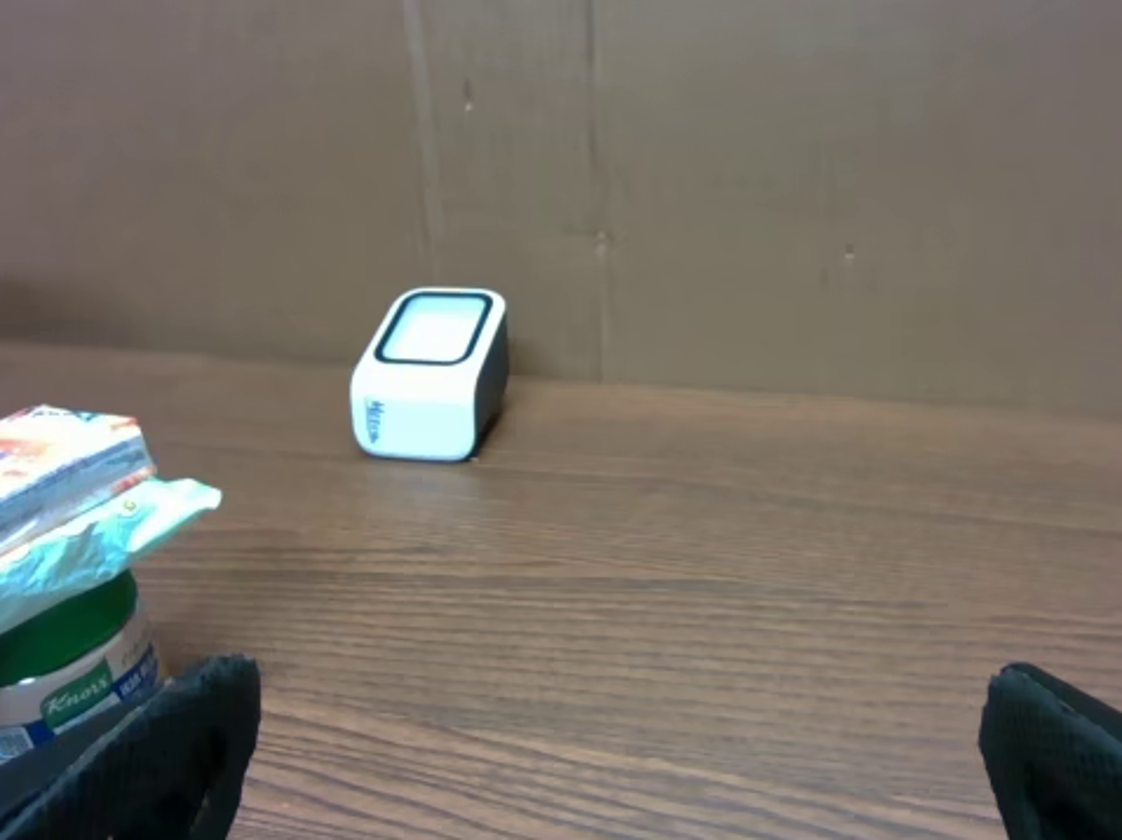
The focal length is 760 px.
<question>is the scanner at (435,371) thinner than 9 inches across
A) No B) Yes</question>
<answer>B) Yes</answer>
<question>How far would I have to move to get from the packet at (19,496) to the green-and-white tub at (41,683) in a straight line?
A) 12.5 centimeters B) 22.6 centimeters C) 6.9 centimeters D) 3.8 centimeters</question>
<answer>C) 6.9 centimeters</answer>
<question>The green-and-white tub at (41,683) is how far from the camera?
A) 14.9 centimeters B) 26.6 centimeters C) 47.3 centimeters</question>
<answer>B) 26.6 centimeters</answer>
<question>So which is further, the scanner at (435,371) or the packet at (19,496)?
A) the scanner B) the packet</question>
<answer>A) the scanner</answer>
